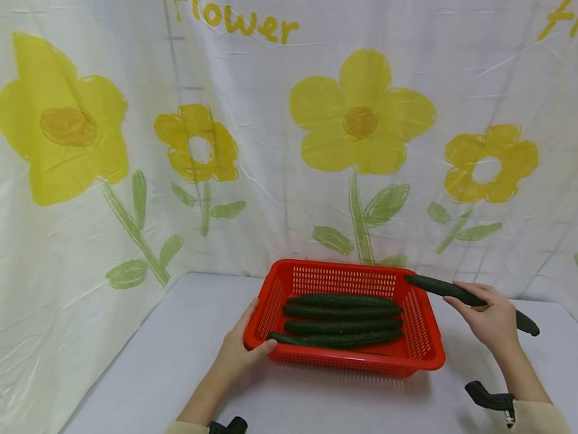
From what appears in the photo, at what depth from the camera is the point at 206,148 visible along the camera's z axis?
1.976ft

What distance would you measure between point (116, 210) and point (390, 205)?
53.9 cm

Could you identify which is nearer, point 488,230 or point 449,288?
point 449,288

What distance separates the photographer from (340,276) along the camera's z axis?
2.208 ft

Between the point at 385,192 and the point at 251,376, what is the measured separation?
0.485 m

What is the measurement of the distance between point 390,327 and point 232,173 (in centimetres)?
50.7

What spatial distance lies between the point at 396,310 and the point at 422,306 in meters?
0.103

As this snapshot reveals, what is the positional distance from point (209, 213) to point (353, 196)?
33.9 cm

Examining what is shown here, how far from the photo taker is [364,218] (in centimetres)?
66.2

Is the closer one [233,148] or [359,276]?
[233,148]

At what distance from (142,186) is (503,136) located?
73.2 cm

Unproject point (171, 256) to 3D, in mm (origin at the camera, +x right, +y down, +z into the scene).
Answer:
(-297, 112, 751)

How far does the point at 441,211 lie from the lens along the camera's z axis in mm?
607

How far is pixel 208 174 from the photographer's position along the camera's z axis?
2.081ft

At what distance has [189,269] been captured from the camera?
800 mm

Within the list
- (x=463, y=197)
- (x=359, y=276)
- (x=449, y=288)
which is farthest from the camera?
(x=359, y=276)

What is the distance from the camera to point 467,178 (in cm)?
55.7

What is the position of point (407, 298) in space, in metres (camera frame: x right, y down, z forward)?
(0.269, 0.205, 0.631)

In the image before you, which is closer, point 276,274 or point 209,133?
point 209,133

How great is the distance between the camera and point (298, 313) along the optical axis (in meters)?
0.642

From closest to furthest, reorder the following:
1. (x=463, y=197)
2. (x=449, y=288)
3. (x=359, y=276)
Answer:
(x=449, y=288)
(x=463, y=197)
(x=359, y=276)

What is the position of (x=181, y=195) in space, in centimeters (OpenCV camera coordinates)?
(-24.2, -5.5, 66.6)

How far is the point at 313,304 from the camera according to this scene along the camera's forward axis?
657mm
